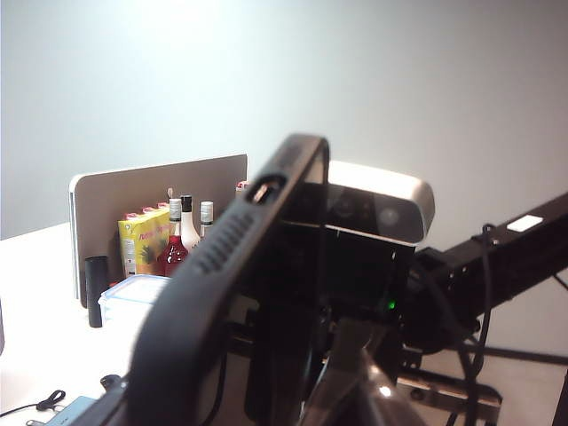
From the viewpoint of this photo, point (182, 209) is 1.1 meters away.
The camera is separated from point (72, 101) by 2.5 meters.
Between point (48, 128) and point (116, 287), the more distant from the lens is point (48, 128).
In this image, the depth of point (194, 74) is roughly 2.2 meters.
The image puts point (41, 232) at a depth of 1.7 meters.
As far as I can tell, point (157, 98) is 2.3 meters from the camera.
The distance of point (116, 287) from point (182, 209) is about 0.3 meters.
